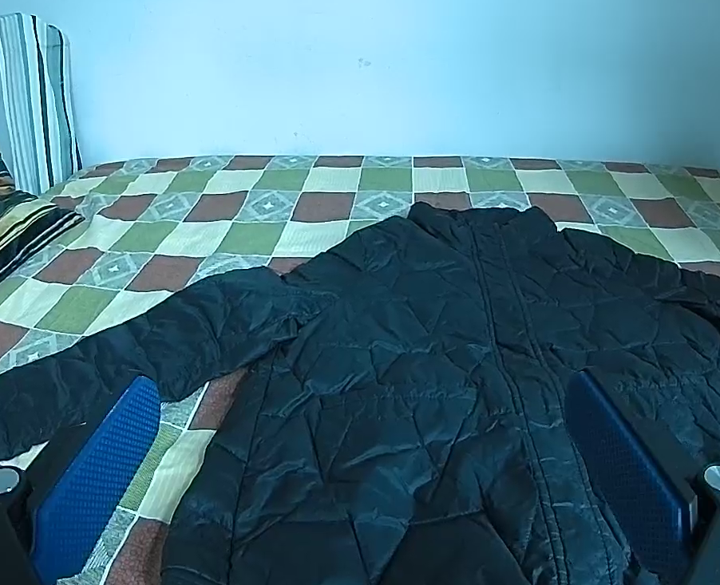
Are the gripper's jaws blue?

Yes, both are blue.

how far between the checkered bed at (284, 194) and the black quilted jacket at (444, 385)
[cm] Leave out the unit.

54.3

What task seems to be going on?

Probably folding or arranging a garment.

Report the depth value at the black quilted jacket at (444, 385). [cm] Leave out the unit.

42.6

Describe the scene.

A dark quilted jacket lies spread out on a bed with a green, brown and cream checked cover. Striped fabric items sit at the left, and a plain pale blue wall is behind. Two blue gripper jaws reach in from the lower left and right.

